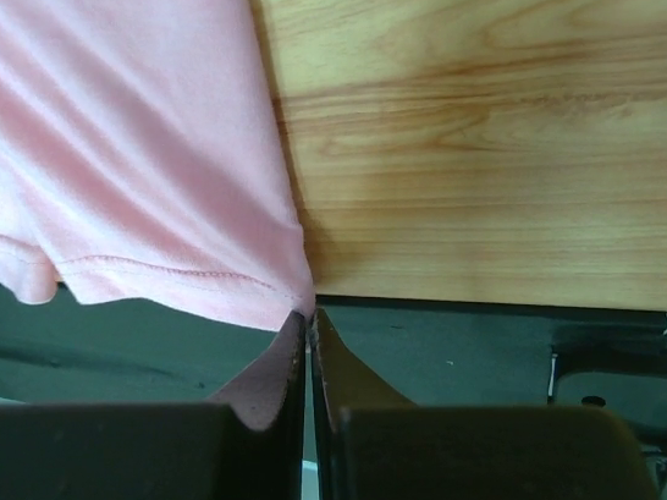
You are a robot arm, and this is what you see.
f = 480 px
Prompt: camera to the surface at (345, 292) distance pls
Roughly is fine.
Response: 154 mm

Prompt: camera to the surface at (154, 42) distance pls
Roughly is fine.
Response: 110 mm

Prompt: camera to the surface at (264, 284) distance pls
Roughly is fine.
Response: 149 mm

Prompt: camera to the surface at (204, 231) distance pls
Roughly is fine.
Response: 140 mm

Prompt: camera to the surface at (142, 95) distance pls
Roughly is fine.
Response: 121 mm

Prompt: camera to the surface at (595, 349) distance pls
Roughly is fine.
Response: 132 mm

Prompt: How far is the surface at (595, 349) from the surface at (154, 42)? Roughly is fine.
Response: 139 mm

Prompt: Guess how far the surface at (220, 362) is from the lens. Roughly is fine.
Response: 203 mm

